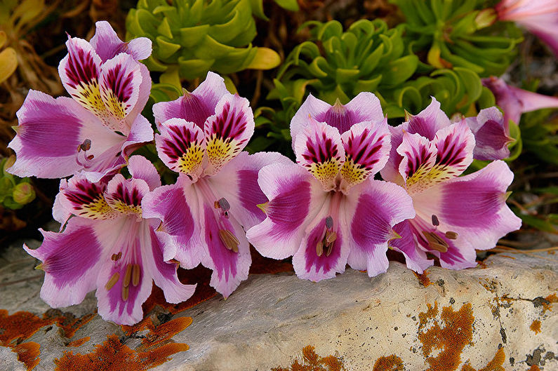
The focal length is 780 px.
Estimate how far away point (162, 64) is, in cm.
23.3
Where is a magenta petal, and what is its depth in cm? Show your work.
Position in the image: (286, 209)
Edges: (272, 257), (297, 165)
Size in the image = sqrt((297 - 272)**2 + (257 - 165)**2) = 95 px
True size ~ 2.5 cm
Depth = focal length * true size / size in the image = 780 * 2.5 / 95 = 20.5 cm
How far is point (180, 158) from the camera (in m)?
0.193
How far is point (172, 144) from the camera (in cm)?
19.0
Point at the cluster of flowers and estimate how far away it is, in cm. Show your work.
Position in the image: (245, 183)
Edges: (10, 169), (505, 193)
Size in the image = sqrt((505 - 10)**2 + (193 - 169)**2) = 496 px
True size ~ 12.9 cm
Depth = focal length * true size / size in the image = 780 * 12.9 / 496 = 20.3 cm
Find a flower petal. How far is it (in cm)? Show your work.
Position in the image: (472, 203)
Edges: (415, 208), (505, 204)
Size in the image = sqrt((505 - 415)**2 + (208 - 204)**2) = 90 px
True size ~ 2.5 cm
Depth = focal length * true size / size in the image = 780 * 2.5 / 90 = 21.7 cm
